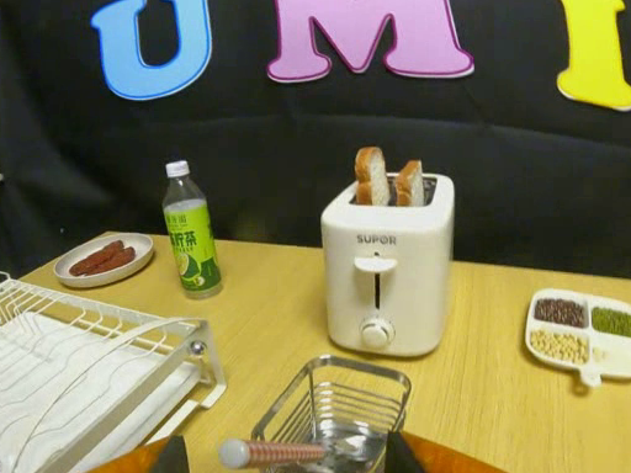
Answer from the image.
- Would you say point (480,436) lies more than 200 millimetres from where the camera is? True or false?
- true
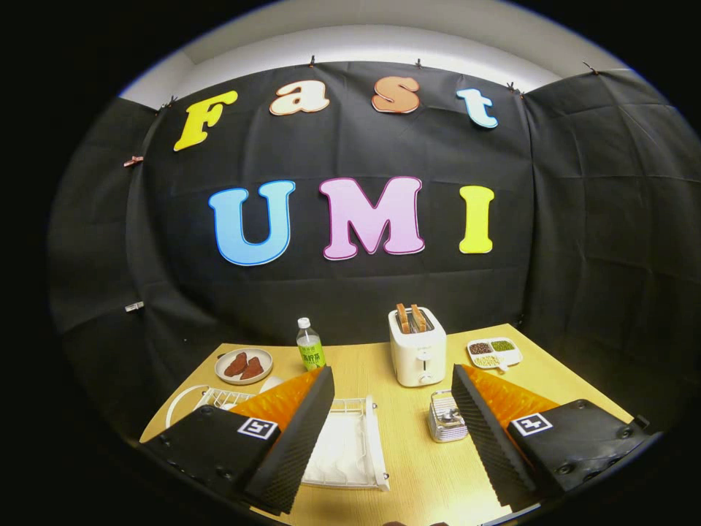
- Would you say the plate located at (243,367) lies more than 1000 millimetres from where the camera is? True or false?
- false
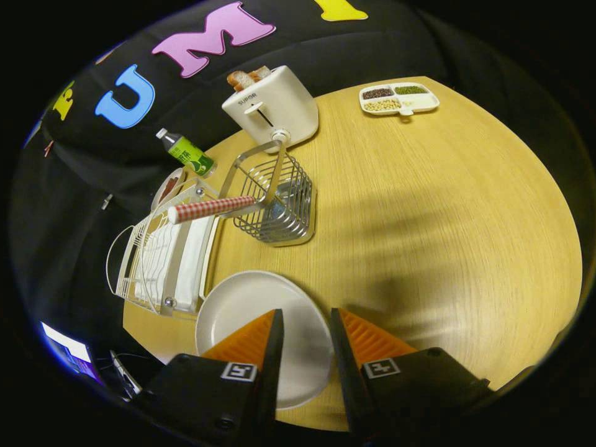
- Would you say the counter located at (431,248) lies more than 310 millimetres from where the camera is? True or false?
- false
